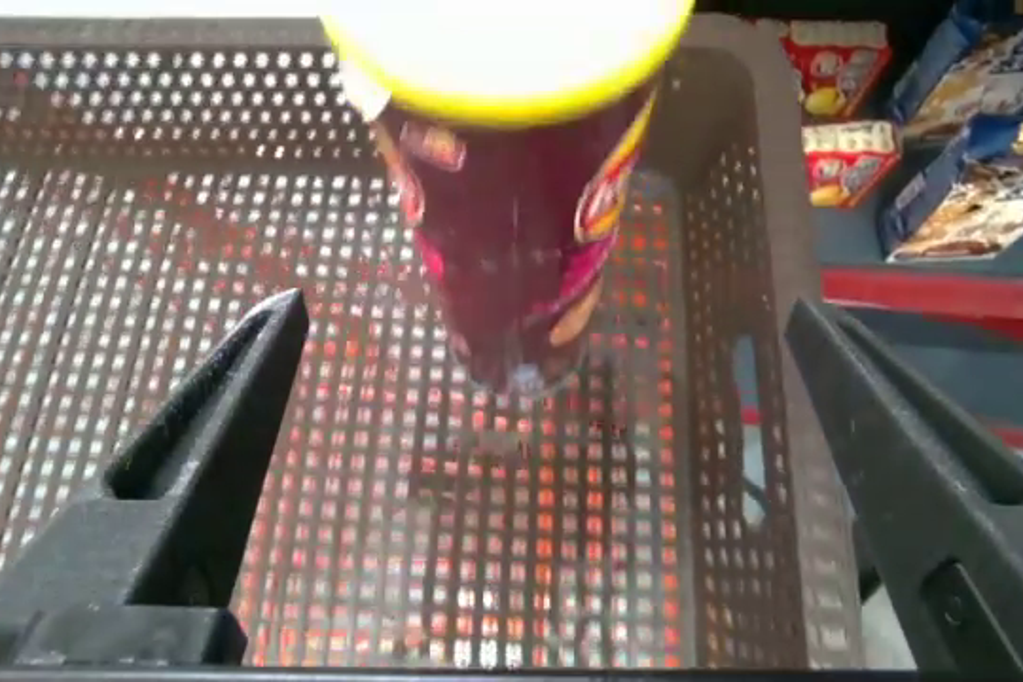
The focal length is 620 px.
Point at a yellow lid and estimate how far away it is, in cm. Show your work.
Position in the image: (512, 63)
Edges: (349, 63), (662, 63)
Span in the image = 662 - 349 = 313 px
Actual span ≈ 5.6 cm
Depth = focal length × actual span / span in the image = 620 × 5.6 / 313 = 11.1 cm
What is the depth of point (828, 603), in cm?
19.4
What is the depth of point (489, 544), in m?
0.28
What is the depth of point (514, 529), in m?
0.28
